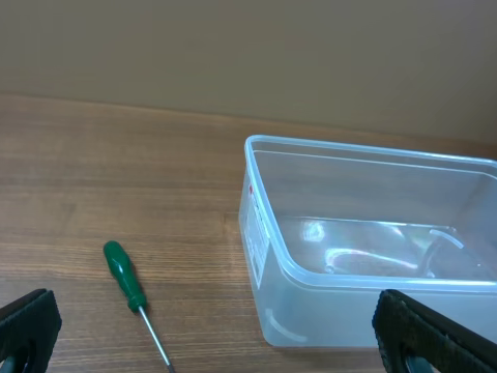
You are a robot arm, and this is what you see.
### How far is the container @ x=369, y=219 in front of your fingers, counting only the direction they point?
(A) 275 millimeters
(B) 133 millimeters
(A)

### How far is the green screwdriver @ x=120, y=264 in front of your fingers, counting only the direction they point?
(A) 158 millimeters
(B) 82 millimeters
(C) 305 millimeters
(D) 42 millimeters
(A)

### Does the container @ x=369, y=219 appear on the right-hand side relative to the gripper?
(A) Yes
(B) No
(A)

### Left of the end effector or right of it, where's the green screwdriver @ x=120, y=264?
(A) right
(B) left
(B)

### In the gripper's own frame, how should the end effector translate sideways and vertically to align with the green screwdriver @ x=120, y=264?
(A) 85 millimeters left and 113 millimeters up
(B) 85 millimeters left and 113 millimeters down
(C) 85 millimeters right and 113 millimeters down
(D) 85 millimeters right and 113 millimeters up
(B)

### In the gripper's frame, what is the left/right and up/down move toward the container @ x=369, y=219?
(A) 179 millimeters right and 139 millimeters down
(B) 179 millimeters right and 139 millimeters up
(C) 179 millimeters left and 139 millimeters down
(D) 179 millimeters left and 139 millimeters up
(A)

